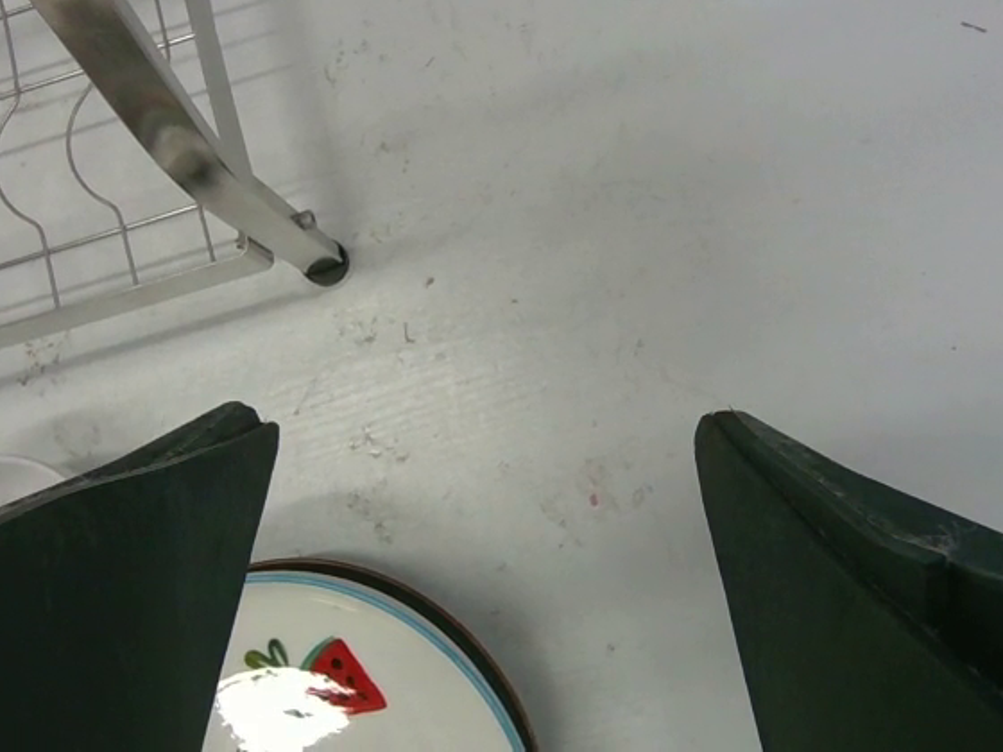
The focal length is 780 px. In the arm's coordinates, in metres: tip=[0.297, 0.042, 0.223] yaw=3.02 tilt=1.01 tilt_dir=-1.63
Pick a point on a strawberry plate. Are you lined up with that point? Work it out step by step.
Strawberry plate: at (357, 672)
Where the gripper would land if lowered vertically: (531, 424)
Gap right in the image ≈ -0.066 m
Gap up in the image ≈ -0.098 m
Image right, in the arm's axes = (cos(yaw), sin(yaw)) = (cos(3.02), sin(3.02)) = (-0.993, 0.121)
Image up, in the arm's axes = (-sin(yaw), cos(yaw)) = (-0.121, -0.993)
Move = gap right × image right + gap up × image up = -0.066 × (-0.993, 0.121) + (-0.098) × (-0.121, -0.993) = (0.077, 0.089) m
New position = tip + move = (0.297, 0.042) + (0.077, 0.089) = (0.374, 0.131) m
Distance to move = √(0.077² + 0.089²) = 0.118 m
Lined up (within 0.02 m)? 0.118 ≥ 0.02, so no
